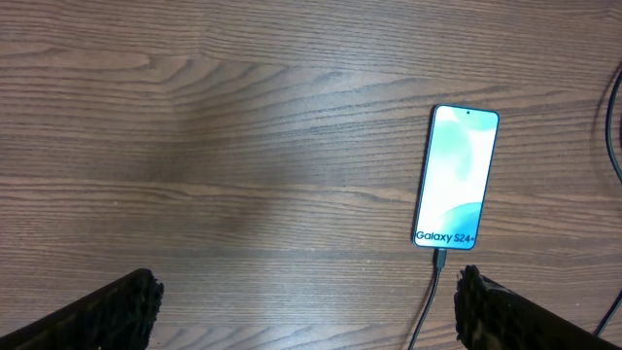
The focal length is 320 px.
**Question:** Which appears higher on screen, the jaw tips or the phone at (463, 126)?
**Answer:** The phone at (463, 126)

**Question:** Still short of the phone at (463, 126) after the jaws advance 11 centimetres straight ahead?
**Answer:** Yep

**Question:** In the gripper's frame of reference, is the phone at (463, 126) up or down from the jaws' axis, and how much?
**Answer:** 2.9 centimetres down

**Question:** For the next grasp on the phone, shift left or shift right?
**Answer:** Right

